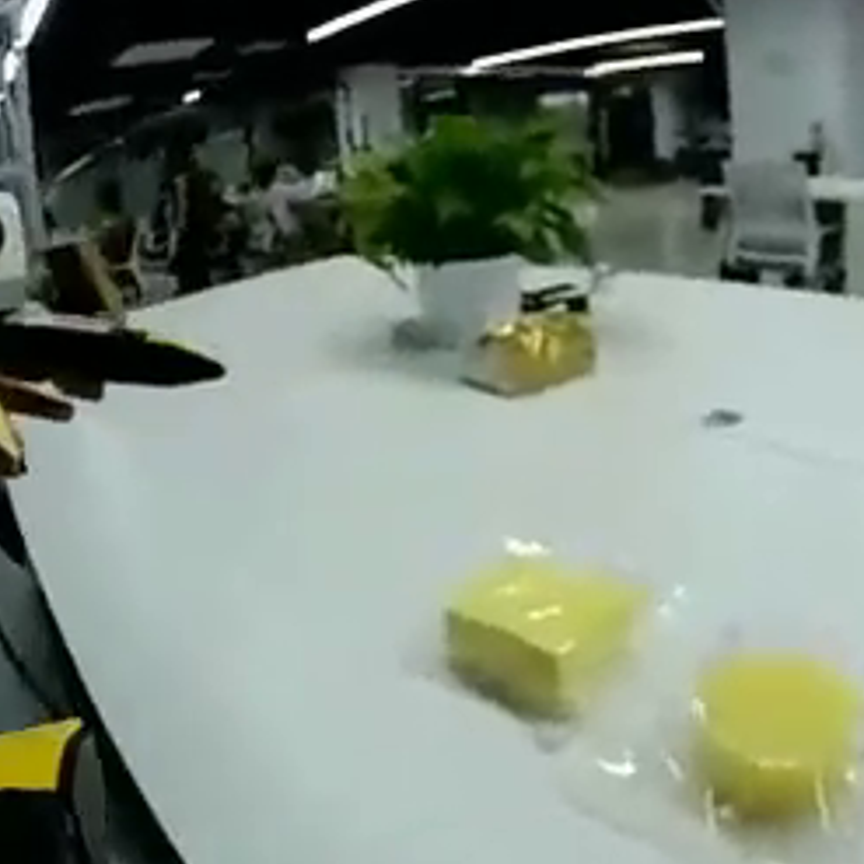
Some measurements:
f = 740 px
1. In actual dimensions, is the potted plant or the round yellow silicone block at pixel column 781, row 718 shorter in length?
the round yellow silicone block
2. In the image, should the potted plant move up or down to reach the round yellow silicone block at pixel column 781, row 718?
down
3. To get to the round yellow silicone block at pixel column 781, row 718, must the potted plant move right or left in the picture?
right
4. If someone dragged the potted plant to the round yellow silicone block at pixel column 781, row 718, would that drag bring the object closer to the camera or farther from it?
closer
